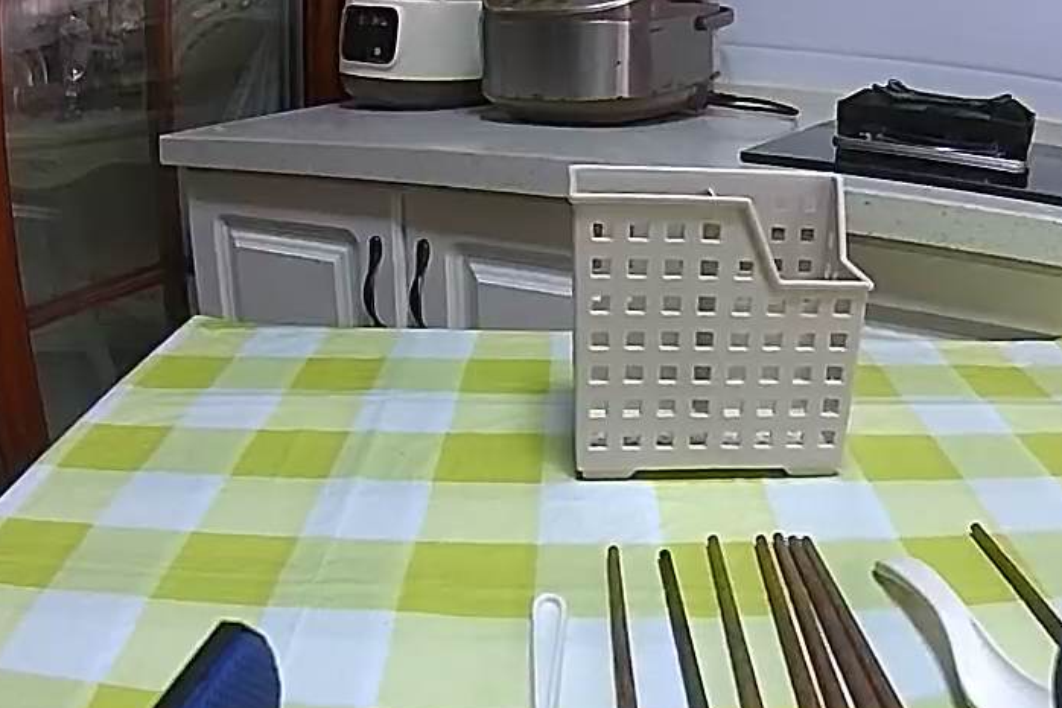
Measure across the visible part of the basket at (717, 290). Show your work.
Actual span ≈ 14.0 cm
Opposite edges: (575, 322), (863, 318)
Span in the image = √((863 − 575)² + (322 − 318)²) = 288 px
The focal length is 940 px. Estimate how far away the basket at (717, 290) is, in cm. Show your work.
Depth = focal length × actual span / span in the image = 940 × 14.0 / 288 = 45.7 cm
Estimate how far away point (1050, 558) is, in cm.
41.8
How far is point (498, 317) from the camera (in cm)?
98.5
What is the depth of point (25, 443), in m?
1.06
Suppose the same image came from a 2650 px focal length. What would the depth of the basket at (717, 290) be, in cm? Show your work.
Depth = focal length × actual span / span in the image = 2650 × 14.0 / 288 = 128.8 cm
